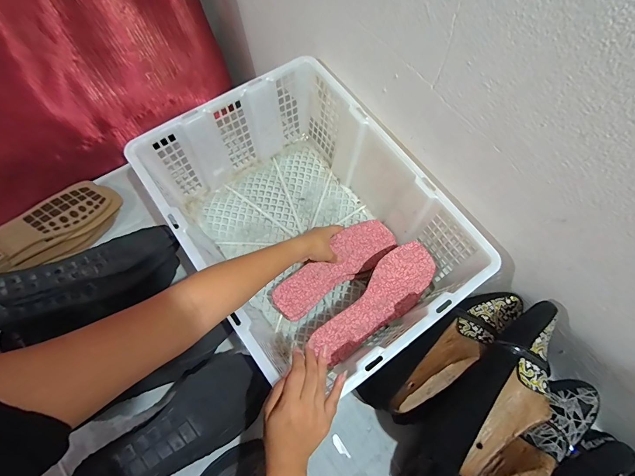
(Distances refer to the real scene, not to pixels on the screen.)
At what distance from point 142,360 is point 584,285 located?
1.613 ft

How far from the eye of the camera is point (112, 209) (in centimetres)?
63.6

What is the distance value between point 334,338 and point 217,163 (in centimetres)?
37.5

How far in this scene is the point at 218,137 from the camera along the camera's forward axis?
0.598 m

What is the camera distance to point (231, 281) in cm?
39.9

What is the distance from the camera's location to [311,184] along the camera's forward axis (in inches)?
27.54

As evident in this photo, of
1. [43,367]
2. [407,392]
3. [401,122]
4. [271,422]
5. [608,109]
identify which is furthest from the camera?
[401,122]

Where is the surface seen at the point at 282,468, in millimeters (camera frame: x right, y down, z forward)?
(-37, 246, 353)

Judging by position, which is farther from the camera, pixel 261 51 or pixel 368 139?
pixel 261 51

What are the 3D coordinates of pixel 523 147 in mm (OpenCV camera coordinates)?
(227, -99, 383)

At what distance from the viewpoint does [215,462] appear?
493mm

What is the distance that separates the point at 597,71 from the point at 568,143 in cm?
6.8

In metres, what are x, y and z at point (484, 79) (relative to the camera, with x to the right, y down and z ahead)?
(0.180, -0.170, 0.380)

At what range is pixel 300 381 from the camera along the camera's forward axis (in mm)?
381

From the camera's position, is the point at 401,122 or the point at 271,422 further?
the point at 401,122

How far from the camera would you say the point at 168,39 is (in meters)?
0.738

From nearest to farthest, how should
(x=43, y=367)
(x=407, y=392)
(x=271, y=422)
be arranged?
(x=43, y=367), (x=271, y=422), (x=407, y=392)

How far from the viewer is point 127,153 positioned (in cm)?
52.4

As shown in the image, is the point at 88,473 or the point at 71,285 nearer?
the point at 88,473

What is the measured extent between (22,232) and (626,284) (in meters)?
0.846

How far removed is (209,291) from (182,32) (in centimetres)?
62.2

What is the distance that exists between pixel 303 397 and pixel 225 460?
22.8 centimetres

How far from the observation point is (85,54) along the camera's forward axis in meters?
0.689
